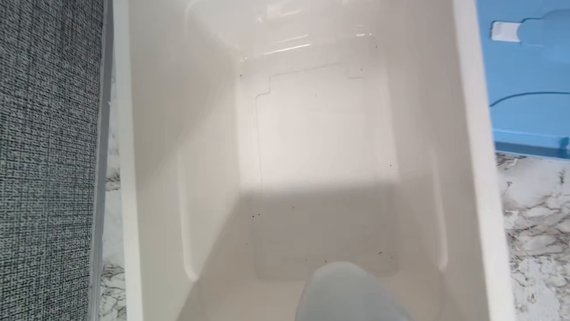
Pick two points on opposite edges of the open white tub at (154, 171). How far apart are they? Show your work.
True size ≈ 23.9 cm
Edge pixels: (121, 177), (494, 158)
Size in the image = √((494 - 121)² + (177 - 158)²) = 373 px
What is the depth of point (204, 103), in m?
0.303
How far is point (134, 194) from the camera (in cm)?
20.4
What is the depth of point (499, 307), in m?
0.156
